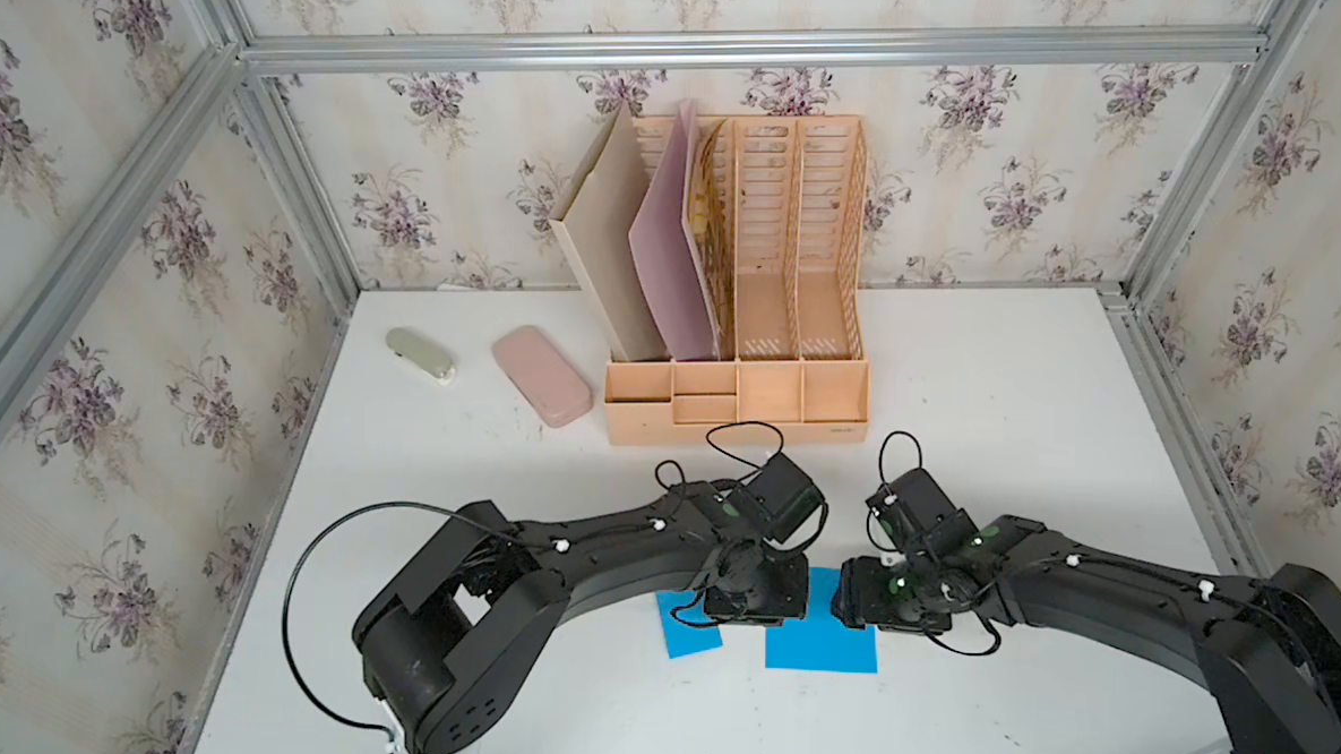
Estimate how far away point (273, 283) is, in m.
1.074
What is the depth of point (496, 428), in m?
1.078
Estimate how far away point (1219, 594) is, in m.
0.501
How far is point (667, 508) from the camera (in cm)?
63.5
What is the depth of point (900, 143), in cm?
109.9
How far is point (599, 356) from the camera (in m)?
1.025
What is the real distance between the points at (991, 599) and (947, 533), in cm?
8.7
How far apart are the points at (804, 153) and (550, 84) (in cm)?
33.4
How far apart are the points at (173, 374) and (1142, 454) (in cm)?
113.9
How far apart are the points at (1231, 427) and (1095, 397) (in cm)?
17.3
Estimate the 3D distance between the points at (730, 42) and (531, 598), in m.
0.734
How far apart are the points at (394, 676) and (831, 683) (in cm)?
51.7
